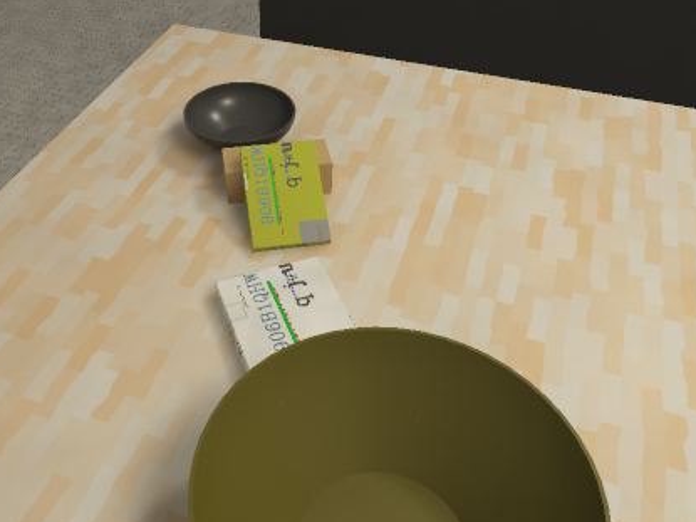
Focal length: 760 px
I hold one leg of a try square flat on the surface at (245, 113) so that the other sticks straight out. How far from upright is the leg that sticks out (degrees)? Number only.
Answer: 35
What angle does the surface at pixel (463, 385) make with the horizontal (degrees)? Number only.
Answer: 57
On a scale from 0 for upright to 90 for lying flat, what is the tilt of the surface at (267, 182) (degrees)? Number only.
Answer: 63
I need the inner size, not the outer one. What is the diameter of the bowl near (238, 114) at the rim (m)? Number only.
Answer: 0.09
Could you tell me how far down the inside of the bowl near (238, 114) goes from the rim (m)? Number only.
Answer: 0.03
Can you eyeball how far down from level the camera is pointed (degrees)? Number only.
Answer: 43
